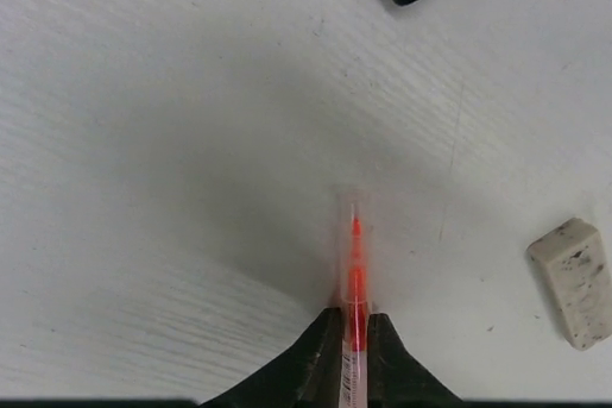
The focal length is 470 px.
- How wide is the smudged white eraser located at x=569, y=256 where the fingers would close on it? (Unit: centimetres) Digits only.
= 2.2
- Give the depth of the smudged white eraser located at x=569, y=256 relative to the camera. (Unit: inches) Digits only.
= 5.9
